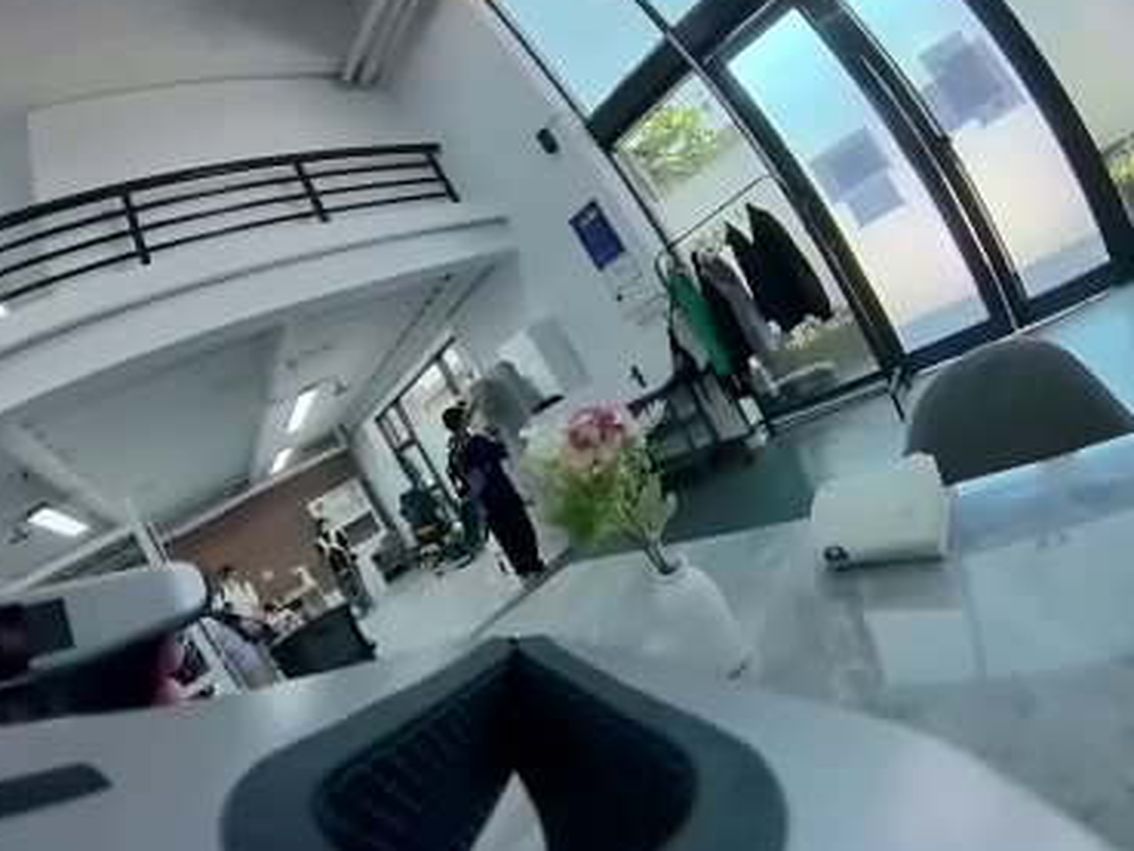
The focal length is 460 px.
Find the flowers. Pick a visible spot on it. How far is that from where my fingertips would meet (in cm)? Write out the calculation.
Where the fingertips would meet: at (489, 632), depth ≈ 10.7 cm
Flowers: at (597, 468), depth ≈ 42.4 cm
Forward = object depth − fingertip depth = 42.4 − 10.7 = 31.7 cm
Right of the fingertips ≈ 8.0 cm
Down from the fingertips ≈ -0.3 cm
Straight-line distance = √(forward² + right² + down²) = √(31.7² + 8.0² + (-0.3)²) = 32.7 cm
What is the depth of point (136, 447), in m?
3.620
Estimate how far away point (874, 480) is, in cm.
41.2
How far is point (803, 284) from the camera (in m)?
2.245
